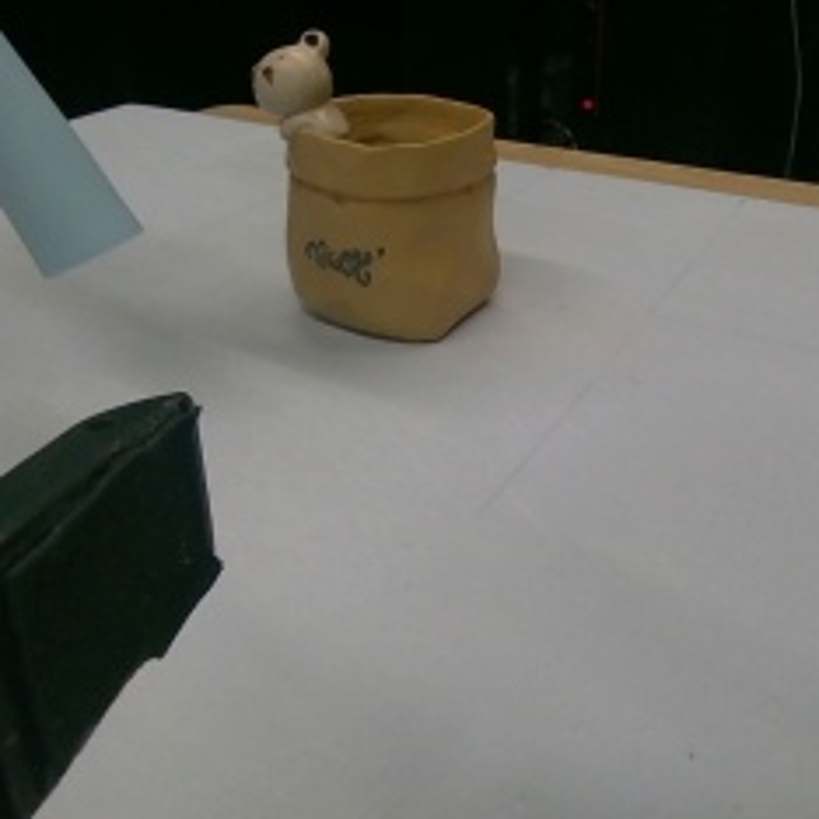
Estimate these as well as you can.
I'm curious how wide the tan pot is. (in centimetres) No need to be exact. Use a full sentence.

Width-wise, the tan pot comes in at 8 cm.

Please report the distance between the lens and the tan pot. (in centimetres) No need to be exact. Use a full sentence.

The depth at the tan pot is 27 cm.

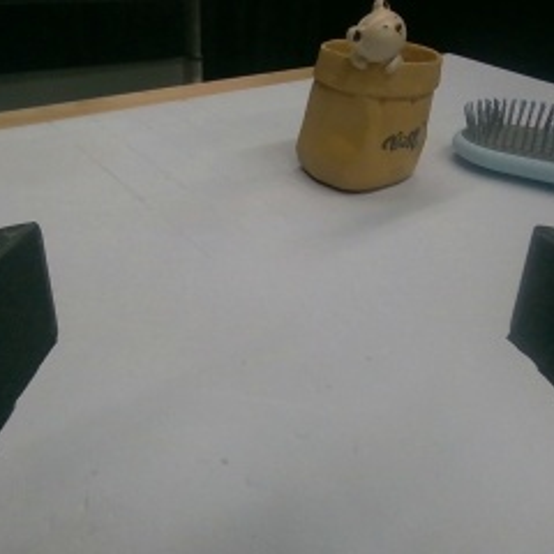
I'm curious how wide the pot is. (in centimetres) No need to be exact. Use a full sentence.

Width-wise, the pot comes in at 8 cm.

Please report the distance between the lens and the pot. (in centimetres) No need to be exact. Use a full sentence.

The depth at the pot is 29 cm.

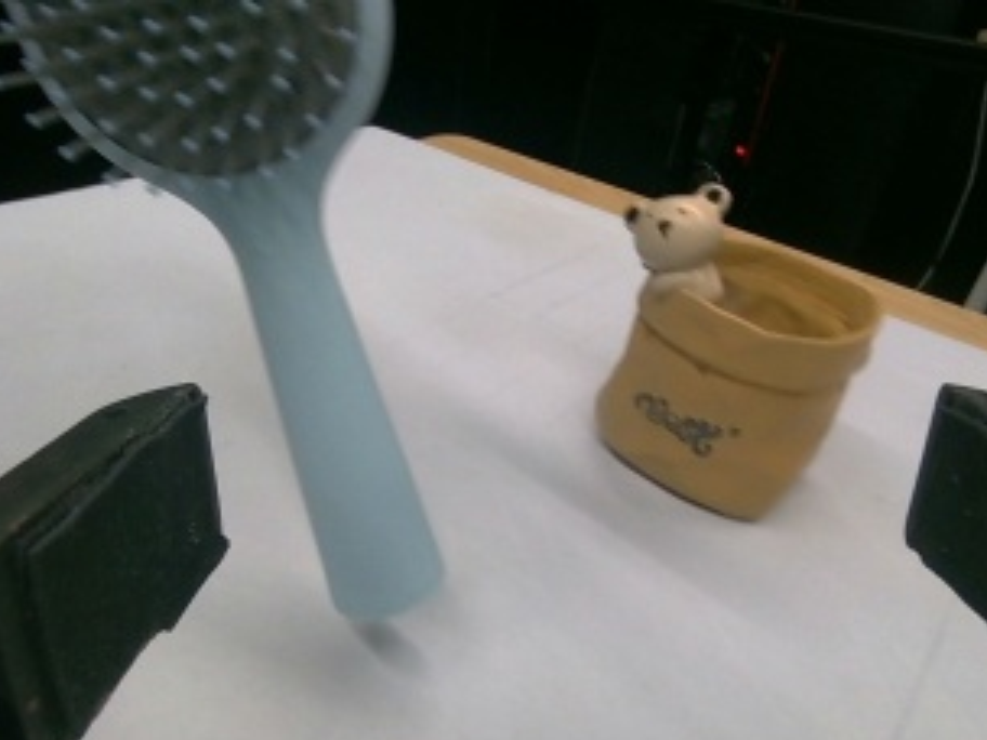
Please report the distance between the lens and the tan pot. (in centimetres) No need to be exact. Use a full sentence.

The depth at the tan pot is 23 cm.

